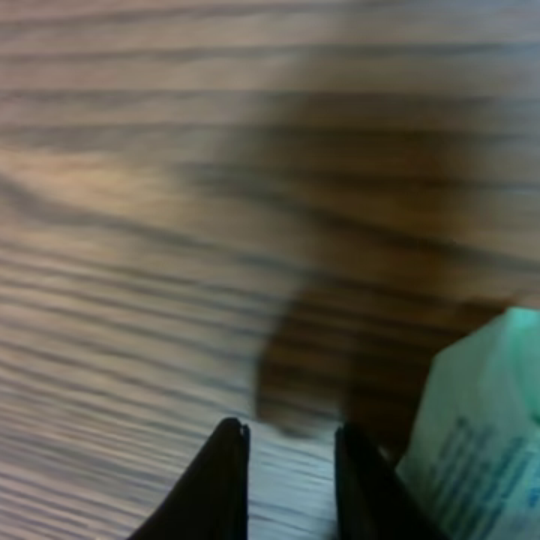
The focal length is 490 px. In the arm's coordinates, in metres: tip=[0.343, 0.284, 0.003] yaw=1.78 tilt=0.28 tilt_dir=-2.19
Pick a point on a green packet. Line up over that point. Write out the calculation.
Green packet: at (527, 465)
Going straight down, the gripper lands at: (312, 421)
Error right in the picture ≈ 0.038 m
Error up in the picture ≈ 0.008 m (as if seen from straight overhead; perspective puts the point's pixel below the landing spot)
Picture right, in the arm's axes = (cos(yaw), sin(yaw)) = (cos(1.78), sin(1.78)) = (-0.208, 0.978)
Picture up, in the arm's axes = (-sin(yaw), cos(yaw)) = (-0.978, -0.208)
Move = error right * picture right + error up * picture up = 0.038 * (-0.208, 0.978) + 0.008 * (-0.978, -0.208) = (-0.016, 0.035) m
Goal = tip + move = (0.343, 0.284) + (-0.016, 0.035) = (0.327, 0.319) m
Length of the move = sqrt((-0.016)^2 + 0.035^2) = 0.038 m
Lined up before the move (within 0.02 m)? 0.038 >= 0.02, so no
